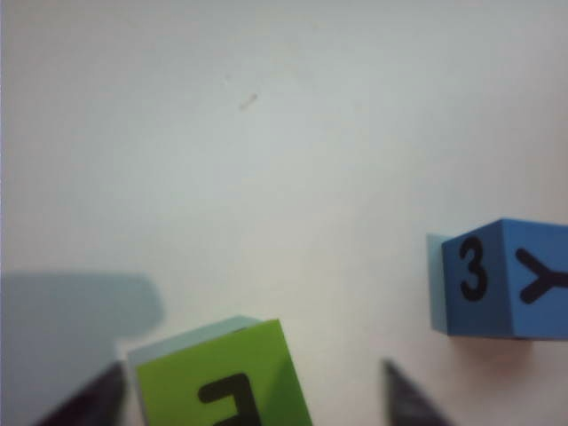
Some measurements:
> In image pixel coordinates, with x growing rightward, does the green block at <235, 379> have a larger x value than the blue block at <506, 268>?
No.
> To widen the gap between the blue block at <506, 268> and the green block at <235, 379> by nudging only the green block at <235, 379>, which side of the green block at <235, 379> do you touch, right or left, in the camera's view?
Right.
